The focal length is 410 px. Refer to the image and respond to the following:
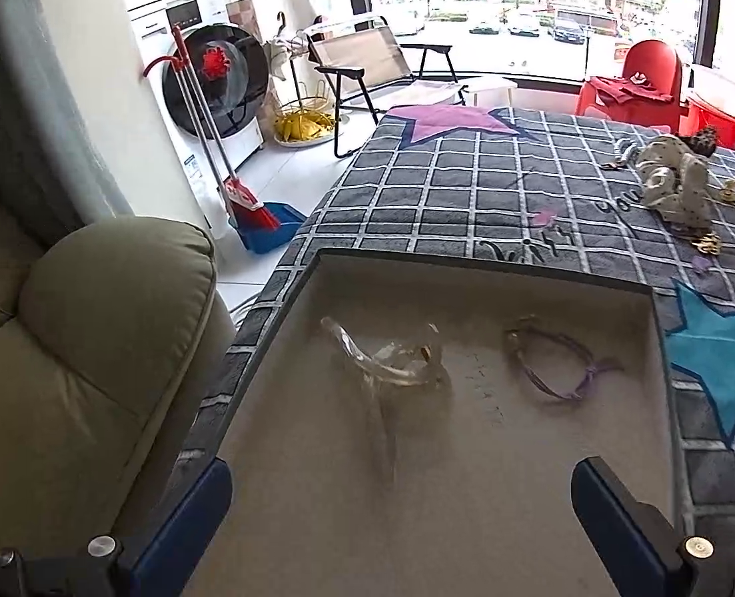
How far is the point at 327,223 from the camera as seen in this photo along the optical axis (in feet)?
1.148

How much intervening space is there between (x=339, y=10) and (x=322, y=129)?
64.8 centimetres

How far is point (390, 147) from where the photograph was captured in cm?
44.4

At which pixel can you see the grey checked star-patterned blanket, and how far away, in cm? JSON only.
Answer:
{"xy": [464, 199], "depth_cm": 34.5}

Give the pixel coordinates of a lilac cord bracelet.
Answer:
(557, 362)

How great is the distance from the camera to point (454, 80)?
1.587 metres

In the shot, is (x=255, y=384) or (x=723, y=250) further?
(x=723, y=250)

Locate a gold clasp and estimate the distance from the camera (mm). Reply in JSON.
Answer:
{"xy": [390, 356], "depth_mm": 200}

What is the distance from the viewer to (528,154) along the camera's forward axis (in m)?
0.397

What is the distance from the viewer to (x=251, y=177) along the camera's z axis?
1.727 meters

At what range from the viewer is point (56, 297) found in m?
0.482

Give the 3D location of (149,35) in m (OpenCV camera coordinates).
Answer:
(-0.779, -0.943, 1.085)

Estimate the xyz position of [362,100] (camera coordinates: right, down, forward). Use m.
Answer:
(-0.030, -0.721, 1.374)

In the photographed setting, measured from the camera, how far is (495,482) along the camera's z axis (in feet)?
0.563

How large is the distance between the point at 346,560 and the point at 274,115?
2.114 m

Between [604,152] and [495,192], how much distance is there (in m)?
0.178

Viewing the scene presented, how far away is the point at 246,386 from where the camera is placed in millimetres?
204

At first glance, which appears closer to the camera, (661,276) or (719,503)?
(719,503)

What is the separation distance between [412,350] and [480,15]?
210.9cm

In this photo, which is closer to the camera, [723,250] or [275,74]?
[723,250]
